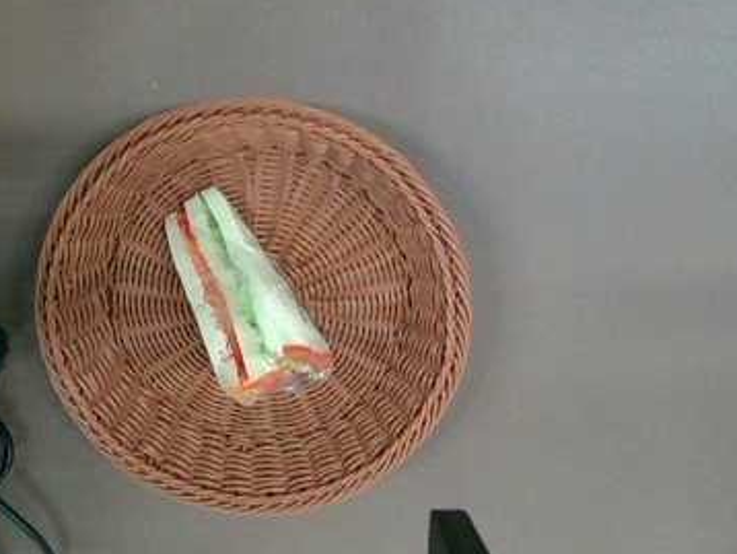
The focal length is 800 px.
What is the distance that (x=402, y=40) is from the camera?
0.546 m

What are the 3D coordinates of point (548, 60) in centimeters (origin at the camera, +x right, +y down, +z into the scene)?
(12.5, -15.1, 55.5)

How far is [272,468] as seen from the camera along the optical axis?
589 mm

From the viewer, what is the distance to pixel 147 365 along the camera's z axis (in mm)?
587

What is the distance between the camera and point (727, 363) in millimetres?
620

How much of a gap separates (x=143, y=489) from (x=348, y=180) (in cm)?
29.4

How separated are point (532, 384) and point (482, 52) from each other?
24.9 cm

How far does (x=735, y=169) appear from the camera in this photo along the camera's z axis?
581mm

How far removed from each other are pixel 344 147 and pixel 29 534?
39.9cm

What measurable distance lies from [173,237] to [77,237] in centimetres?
6.6

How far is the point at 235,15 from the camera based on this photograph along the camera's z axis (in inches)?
21.13

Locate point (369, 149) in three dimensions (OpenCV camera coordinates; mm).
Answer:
(0, -83, 514)

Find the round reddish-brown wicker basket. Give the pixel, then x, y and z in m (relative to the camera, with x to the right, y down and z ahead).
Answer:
(91,312), at (-0.198, 0.025, 0.560)

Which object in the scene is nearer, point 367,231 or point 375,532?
point 367,231

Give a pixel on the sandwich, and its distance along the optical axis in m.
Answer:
(246, 299), 0.486 m

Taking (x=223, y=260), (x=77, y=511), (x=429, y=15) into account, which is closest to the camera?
(x=223, y=260)

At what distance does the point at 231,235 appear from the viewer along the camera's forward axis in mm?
516

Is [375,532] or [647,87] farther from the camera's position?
[375,532]

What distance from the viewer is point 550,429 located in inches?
24.76
